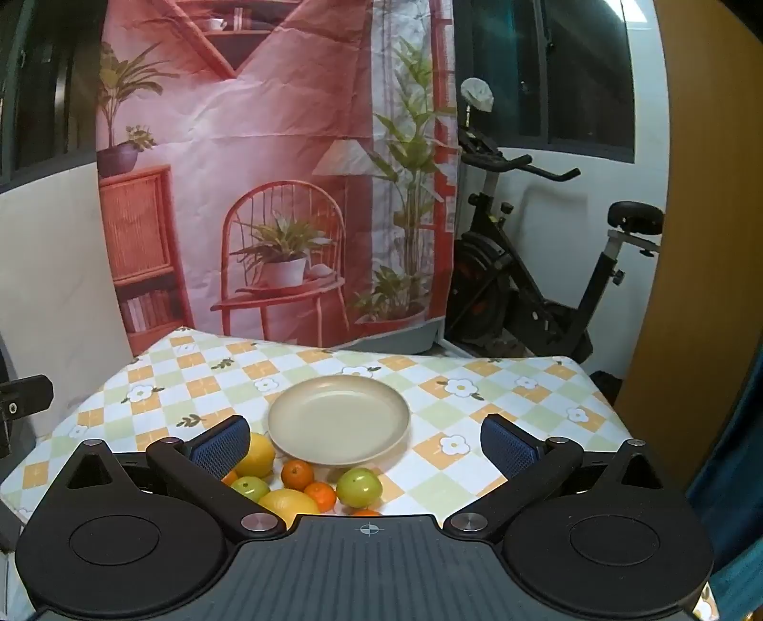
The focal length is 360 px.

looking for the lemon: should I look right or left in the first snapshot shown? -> Left.
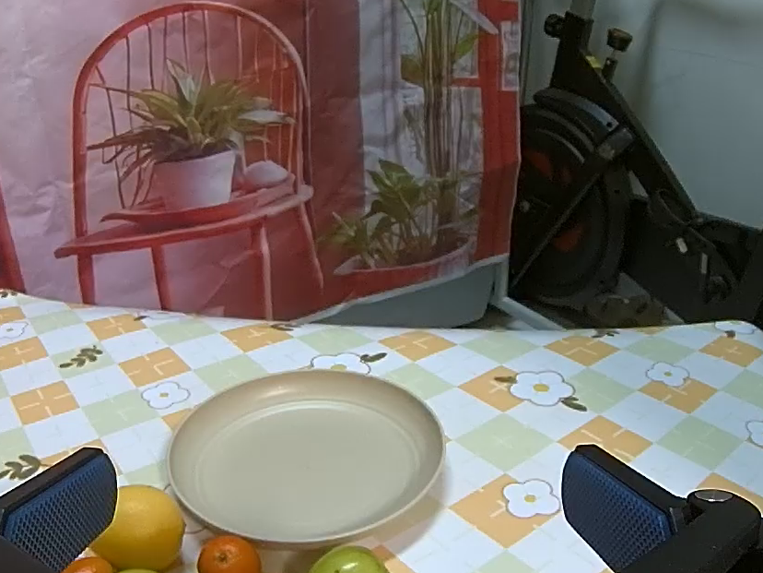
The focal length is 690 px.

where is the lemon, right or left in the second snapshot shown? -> Left.
